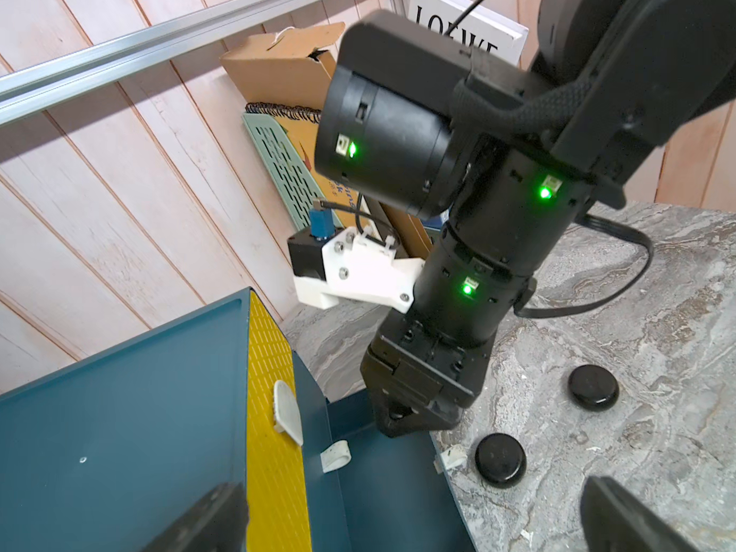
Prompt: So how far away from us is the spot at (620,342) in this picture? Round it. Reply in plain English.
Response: The camera is separated from the spot at (620,342) by 38cm.

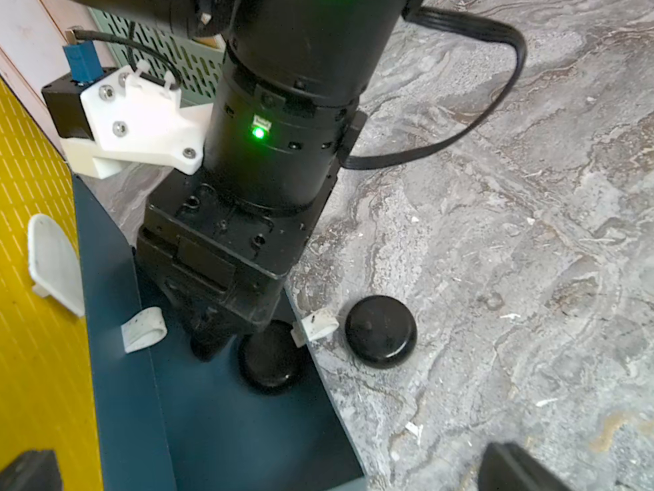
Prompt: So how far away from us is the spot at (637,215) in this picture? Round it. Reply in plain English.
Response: The camera is separated from the spot at (637,215) by 36cm.

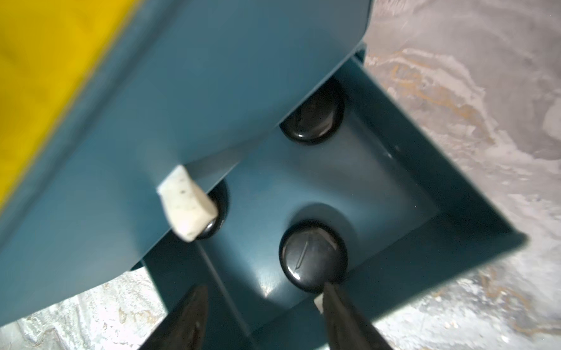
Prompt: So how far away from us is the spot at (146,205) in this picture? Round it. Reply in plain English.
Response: The camera is separated from the spot at (146,205) by 8cm.

